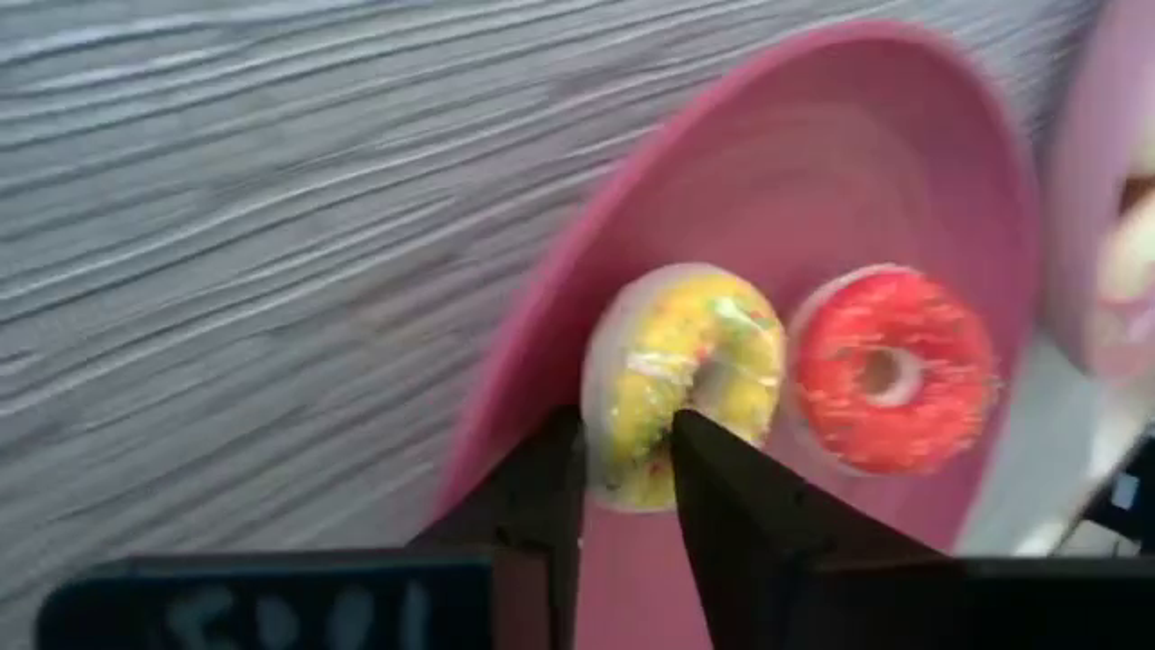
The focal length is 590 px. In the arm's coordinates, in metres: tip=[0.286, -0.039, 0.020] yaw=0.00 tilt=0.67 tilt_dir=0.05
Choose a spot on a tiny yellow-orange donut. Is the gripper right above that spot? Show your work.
Tiny yellow-orange donut: at (686, 369)
Going straight down, the gripper lands at: (636, 431)
Error right in the image: about 0.006 m
Error up in the image: about 0.013 m
Image right, in the arm's axes = (cos(yaw), sin(yaw)) = (cos(0.00), sin(0.00)) = (1.000, 0.000)
Image up, in the arm's axes = (-sin(yaw), cos(yaw)) = (0.000, 1.000)
Move = error right * image right + error up * image up = 0.006 * (1.000, 0.000) + 0.013 * (0.000, 1.000) = (0.006, 0.013) m
Goal = tip + move = (0.286, -0.039) + (0.006, 0.013) = (0.292, -0.026) m
Distance to move = sqrt(0.006^2 + 0.013^2) = 0.014 m
Lined up (within 0.02 m)? 0.014 < 0.02, so yes
